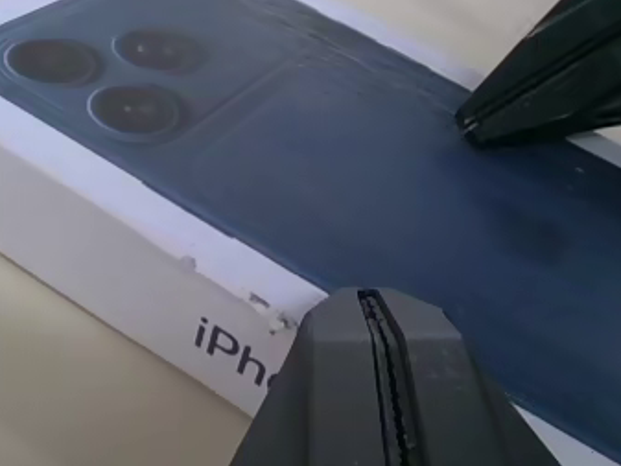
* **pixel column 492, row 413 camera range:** 6.8 centimetres.
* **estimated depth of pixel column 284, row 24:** 16.6 centimetres.
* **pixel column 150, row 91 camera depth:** 13.3 centimetres.
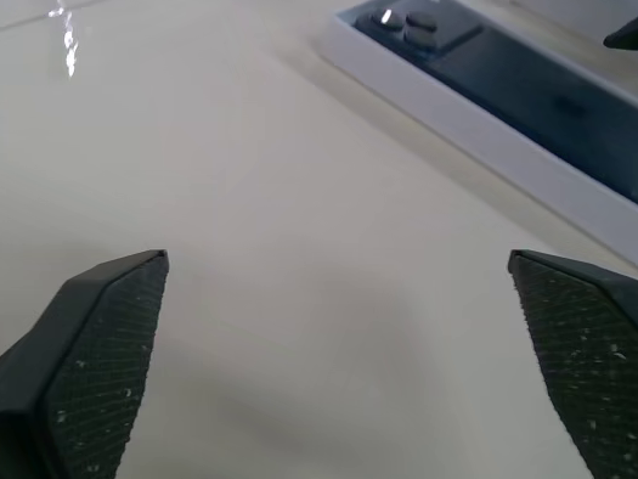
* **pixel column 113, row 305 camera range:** 7.3 centimetres.
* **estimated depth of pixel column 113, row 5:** 20.4 centimetres.
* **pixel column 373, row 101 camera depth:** 21.0 centimetres.
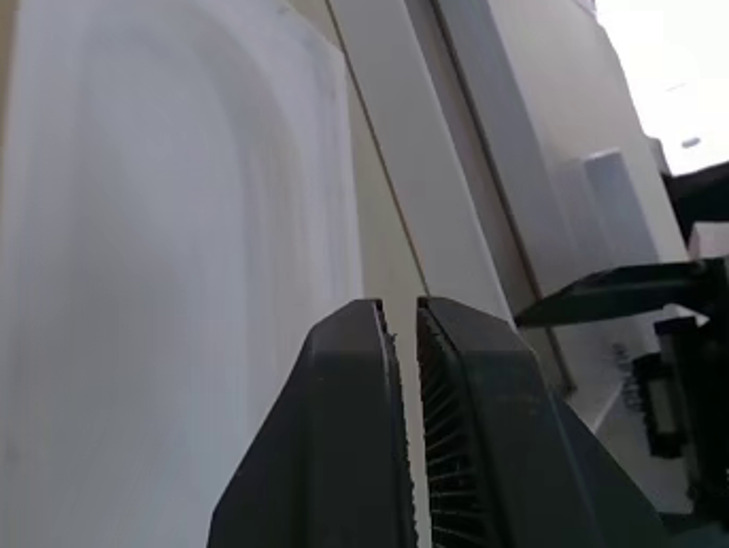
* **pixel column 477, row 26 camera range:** 33.0 centimetres.
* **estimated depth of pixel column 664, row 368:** 29.9 centimetres.
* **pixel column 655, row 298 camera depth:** 28.8 centimetres.
